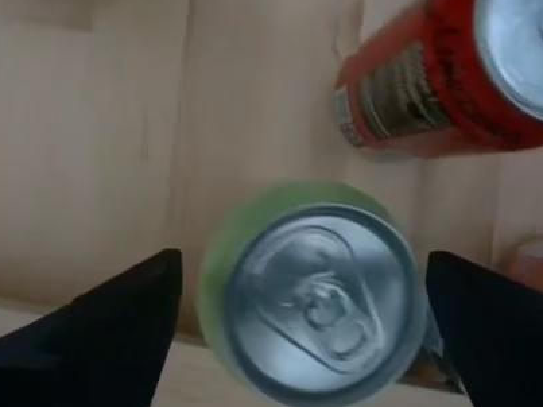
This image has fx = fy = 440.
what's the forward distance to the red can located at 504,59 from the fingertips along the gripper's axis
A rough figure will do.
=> ~3 cm
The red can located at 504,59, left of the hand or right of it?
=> right
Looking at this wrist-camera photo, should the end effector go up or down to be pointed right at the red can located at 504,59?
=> up
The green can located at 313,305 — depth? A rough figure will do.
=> ~11 cm
